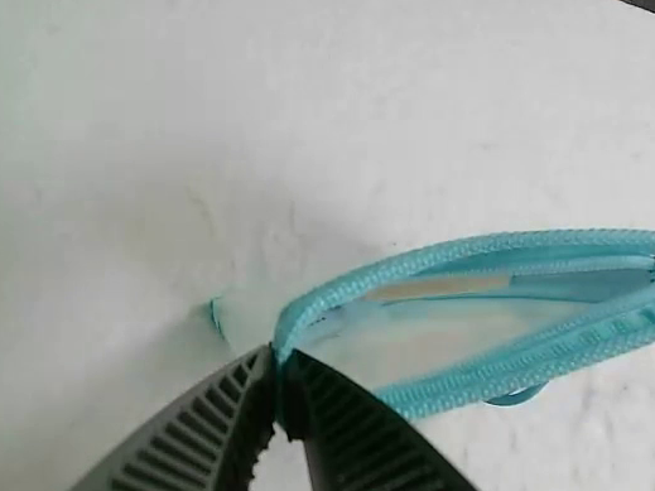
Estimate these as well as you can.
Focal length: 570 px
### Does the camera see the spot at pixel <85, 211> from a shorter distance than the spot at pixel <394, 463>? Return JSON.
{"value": false}

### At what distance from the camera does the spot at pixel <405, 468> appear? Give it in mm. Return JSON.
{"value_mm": 94}

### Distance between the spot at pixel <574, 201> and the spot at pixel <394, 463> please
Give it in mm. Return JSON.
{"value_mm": 343}

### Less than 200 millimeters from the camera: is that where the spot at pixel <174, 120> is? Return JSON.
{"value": false}

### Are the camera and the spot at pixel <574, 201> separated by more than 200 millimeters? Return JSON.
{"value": true}

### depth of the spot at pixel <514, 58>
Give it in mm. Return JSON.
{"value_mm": 436}

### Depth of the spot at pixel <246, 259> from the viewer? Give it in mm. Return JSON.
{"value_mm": 343}

